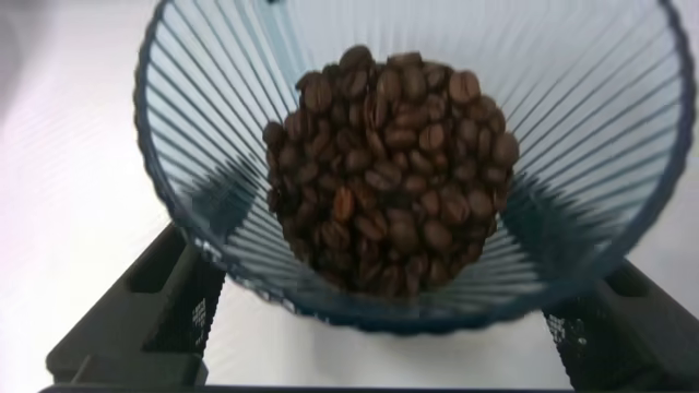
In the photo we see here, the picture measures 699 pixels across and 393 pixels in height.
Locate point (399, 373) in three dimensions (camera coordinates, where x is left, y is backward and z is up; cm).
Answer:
(-2.1, -14.1, -6.9)

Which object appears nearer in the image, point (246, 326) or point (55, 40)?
point (246, 326)

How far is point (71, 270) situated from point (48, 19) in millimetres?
155

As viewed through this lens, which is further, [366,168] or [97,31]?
[97,31]

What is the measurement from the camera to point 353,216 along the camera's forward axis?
0.100 meters

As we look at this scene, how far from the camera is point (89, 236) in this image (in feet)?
0.541

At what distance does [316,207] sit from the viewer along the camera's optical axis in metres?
0.103

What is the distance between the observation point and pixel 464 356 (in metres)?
0.142

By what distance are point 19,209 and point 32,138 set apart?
3.9cm

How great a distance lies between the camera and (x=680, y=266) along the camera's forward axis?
14.9cm

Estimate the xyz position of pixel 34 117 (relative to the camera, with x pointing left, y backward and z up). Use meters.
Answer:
(0.166, -0.187, 0.044)

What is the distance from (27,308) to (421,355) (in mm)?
173

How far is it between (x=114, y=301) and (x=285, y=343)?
8.6 centimetres

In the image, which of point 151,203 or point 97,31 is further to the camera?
point 97,31

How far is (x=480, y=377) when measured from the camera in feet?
0.459

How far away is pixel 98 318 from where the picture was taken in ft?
0.230

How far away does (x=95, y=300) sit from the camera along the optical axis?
15.5 centimetres

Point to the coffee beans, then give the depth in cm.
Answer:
(389, 164), 9.9 cm
